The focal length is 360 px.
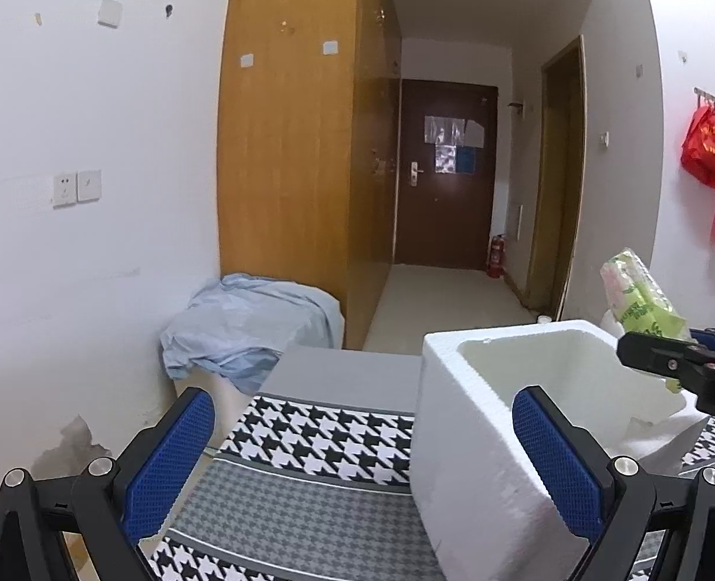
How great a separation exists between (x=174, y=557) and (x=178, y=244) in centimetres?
120.7

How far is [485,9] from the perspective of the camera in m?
2.274

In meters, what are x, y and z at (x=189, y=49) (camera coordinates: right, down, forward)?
(-0.641, -0.907, 1.035)

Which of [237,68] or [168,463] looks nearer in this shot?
[168,463]

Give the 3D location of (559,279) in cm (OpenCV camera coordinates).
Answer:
(146.4, -7.7, 233.5)

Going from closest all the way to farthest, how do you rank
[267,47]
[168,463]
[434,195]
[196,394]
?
[168,463]
[196,394]
[267,47]
[434,195]

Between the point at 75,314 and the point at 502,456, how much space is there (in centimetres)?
104.4

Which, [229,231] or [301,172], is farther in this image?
[229,231]

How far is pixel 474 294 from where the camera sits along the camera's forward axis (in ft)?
10.277

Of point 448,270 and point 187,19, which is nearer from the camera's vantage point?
point 187,19

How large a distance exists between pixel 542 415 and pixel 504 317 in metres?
2.780

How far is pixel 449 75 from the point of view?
129.63 inches

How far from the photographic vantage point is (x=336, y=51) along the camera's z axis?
1189 millimetres

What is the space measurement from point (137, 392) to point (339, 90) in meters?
1.331

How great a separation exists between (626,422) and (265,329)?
1106 millimetres

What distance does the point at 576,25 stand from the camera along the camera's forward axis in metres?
1.515

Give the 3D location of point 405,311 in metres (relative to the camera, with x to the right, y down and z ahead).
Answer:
(0.365, 0.163, 2.728)

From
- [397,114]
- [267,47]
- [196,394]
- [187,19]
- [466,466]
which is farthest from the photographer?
[397,114]

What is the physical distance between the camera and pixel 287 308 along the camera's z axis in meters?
1.331

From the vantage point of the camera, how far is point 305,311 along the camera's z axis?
1.325 m

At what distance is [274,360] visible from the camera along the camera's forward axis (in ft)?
3.602

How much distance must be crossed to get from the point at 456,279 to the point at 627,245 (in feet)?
7.375

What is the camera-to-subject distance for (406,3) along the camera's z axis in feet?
7.795
